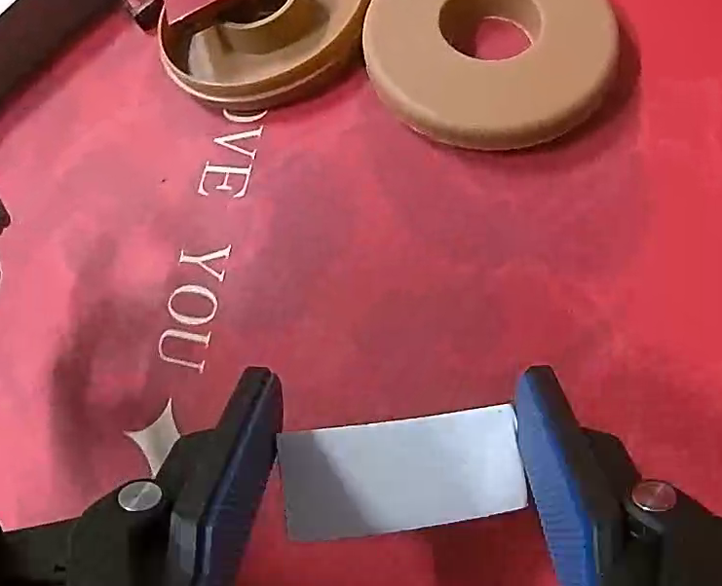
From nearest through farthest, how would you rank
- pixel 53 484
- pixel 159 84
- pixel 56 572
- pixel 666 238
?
pixel 56 572 < pixel 666 238 < pixel 53 484 < pixel 159 84

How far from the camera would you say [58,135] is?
0.717 feet

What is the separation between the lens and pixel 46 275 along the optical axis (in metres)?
0.202

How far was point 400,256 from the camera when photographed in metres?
0.176

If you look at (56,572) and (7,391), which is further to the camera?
(7,391)

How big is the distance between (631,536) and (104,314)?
0.175 meters

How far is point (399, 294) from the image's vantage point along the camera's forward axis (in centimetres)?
17.3

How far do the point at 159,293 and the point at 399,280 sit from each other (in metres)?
0.079

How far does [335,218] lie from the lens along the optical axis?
18.3 centimetres

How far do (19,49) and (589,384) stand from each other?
260mm

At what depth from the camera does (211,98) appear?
0.640ft

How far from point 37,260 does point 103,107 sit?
2.59 inches

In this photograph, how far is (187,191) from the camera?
19.7 cm

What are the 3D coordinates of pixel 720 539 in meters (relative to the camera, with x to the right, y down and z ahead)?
(0.045, 0.033, 0.063)

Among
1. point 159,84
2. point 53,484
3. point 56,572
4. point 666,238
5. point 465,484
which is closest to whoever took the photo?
point 56,572

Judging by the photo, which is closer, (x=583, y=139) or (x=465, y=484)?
(x=465, y=484)

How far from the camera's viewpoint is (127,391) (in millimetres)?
184

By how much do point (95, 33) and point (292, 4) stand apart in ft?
0.343

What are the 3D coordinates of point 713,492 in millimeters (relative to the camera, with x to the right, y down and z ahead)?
(96, 58, 140)

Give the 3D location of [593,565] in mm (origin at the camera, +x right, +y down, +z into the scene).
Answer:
(29, 36, 67)

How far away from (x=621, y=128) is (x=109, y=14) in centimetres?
21.8

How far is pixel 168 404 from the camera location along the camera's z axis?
18.0 cm

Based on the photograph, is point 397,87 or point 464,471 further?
point 397,87
